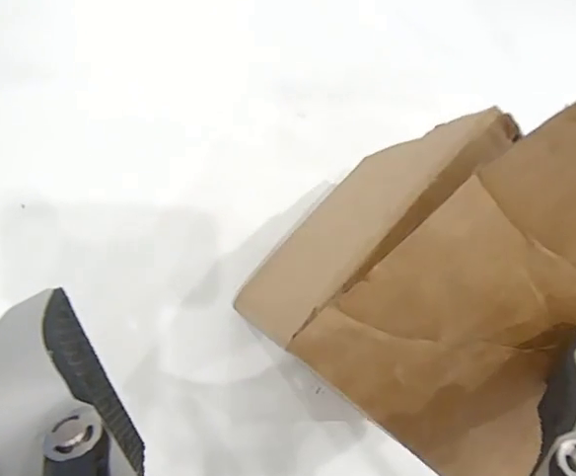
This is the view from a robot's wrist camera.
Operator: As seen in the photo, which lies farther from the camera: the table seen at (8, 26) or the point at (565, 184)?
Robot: table seen at (8, 26)
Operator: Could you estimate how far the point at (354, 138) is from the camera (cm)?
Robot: 21.9
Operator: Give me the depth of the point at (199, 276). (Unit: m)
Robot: 0.184
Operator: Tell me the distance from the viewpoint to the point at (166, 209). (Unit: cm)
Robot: 18.5
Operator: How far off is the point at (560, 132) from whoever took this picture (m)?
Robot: 0.095
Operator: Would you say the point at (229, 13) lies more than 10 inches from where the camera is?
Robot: no
